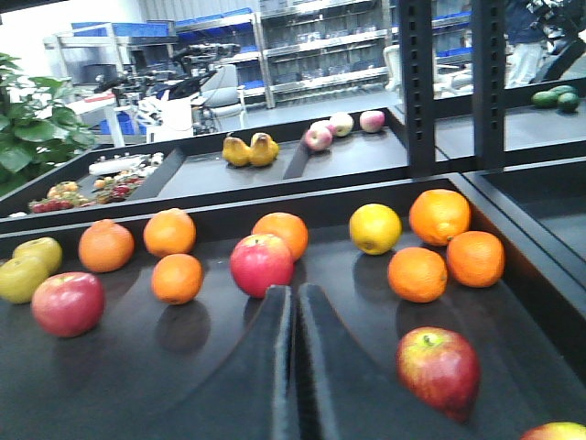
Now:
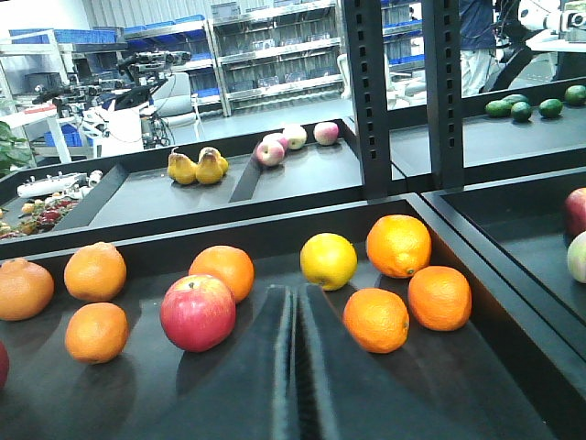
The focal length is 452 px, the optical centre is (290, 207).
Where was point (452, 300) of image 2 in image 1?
[487, 258]
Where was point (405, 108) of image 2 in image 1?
[450, 98]
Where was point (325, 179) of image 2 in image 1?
[370, 162]
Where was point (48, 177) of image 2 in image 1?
[116, 157]
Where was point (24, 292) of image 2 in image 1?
[111, 248]
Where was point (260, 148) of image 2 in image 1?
[309, 133]
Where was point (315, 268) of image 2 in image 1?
[362, 233]
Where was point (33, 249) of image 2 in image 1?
[113, 215]
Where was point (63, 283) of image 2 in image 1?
[142, 242]
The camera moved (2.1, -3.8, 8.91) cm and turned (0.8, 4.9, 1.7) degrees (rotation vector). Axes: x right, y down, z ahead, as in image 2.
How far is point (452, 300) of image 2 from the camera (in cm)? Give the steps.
Match in image 1: (487, 258)
Lens distortion: small
Corrected for the turn = (487, 258) rotated by (-0.8, -4.9, -1.7) degrees = (444, 258)
Parallax in y = 258 - 300 = -42 px
Pixels from centre = 258 - 207 = 51 px
Depth = (focal length * move down - pixels from centre * move ahead) / parallax = (452 * (-3.8) - 51 * 8.91) / (-42) = (-1717.6 - 454.41) / (-42) = -2172.01 / (-42) = 51.7 cm
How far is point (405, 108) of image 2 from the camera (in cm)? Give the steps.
Match in image 1: (450, 98)
Lens distortion: small
Corrected for the turn = (450, 98) rotated by (-0.8, -4.9, -1.7) degrees = (404, 103)
Parallax in y = 103 - 108 = -5 px, too small to triangulate
Estimated depth ~ 152.6 cm
